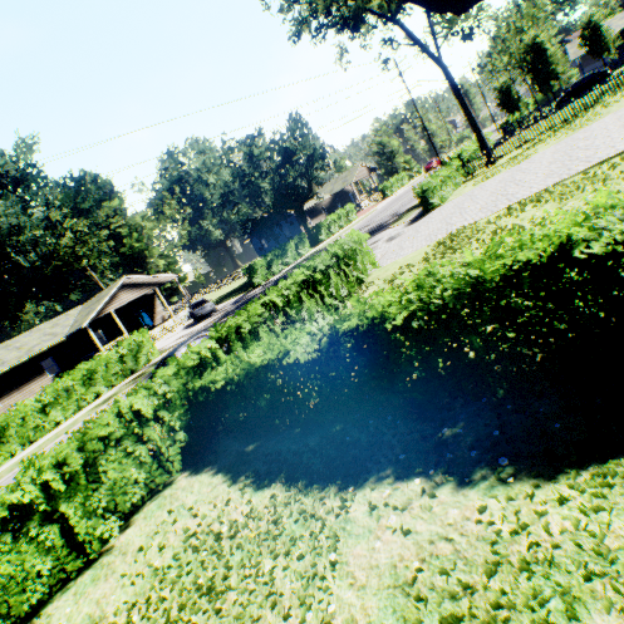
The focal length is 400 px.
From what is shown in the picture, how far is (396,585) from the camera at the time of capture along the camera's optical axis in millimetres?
3943

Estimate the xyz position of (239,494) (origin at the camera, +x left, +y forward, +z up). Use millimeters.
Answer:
(1242, 6994, -3075)

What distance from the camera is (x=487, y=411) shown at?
17.6 feet

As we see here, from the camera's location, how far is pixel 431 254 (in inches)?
528

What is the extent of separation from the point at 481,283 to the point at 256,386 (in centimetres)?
483

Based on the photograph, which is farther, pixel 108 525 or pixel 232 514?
pixel 108 525

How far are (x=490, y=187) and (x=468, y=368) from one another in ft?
56.6

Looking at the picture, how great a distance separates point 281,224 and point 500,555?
58.0 meters

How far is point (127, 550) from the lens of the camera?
23.9 ft

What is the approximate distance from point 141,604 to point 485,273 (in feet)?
21.3

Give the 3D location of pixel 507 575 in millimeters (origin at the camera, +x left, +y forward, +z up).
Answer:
(-1567, 3379, -2102)

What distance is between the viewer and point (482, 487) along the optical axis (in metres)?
4.32

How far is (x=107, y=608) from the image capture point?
6.13 meters

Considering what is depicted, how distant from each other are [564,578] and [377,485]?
98.5 inches

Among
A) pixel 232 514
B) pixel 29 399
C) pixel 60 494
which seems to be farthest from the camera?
pixel 29 399

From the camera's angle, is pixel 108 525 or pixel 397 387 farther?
pixel 108 525

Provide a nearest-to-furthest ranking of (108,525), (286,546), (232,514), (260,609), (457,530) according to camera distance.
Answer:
1. (457,530)
2. (260,609)
3. (286,546)
4. (232,514)
5. (108,525)

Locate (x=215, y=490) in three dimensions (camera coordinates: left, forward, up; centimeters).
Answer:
(180, 764, -329)

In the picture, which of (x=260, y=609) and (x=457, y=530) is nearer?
(x=457, y=530)

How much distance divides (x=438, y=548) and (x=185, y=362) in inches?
283

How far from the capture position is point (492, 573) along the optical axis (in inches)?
137

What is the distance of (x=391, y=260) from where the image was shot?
17536mm

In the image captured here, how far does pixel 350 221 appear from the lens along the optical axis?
51.6 m
